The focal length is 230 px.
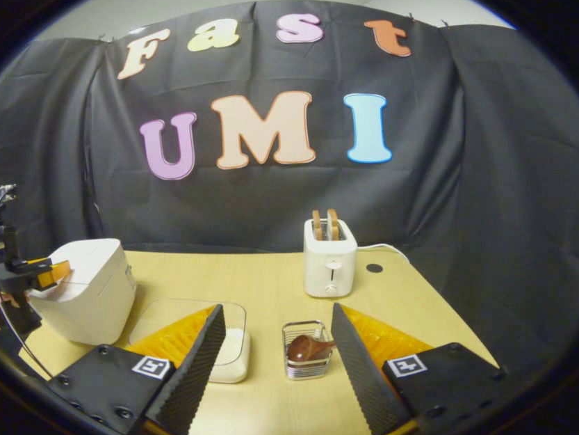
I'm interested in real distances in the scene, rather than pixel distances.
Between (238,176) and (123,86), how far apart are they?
787 mm

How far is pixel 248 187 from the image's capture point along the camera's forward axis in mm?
815

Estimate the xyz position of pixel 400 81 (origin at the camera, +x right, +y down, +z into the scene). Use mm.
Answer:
(470, -640, 671)

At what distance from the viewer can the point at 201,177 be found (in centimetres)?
79.9

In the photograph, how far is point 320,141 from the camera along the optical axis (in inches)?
29.97

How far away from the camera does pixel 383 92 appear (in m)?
0.69

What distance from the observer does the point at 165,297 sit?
20.40 inches

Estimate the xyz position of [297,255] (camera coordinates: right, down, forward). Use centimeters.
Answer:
(3.0, 15.0, 77.6)

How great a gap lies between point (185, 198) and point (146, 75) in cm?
68.5

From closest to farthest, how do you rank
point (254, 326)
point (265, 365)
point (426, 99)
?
point (265, 365) < point (254, 326) < point (426, 99)

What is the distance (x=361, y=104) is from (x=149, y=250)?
1.12m

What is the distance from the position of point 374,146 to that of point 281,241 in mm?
553

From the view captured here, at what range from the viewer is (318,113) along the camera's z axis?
733 millimetres

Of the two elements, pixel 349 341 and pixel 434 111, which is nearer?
pixel 349 341

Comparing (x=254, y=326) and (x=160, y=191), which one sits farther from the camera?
(x=160, y=191)

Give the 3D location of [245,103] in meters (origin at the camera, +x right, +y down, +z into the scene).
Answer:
(-0.159, -0.479, 0.714)

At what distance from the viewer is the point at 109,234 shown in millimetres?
789

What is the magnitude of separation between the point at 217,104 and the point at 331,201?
1.985 feet

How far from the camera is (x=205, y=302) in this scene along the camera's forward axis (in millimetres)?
513

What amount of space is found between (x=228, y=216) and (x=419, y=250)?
2.623 feet

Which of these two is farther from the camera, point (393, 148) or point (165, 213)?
point (165, 213)

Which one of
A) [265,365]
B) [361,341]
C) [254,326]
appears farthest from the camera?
[254,326]

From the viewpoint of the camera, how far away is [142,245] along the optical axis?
844 mm
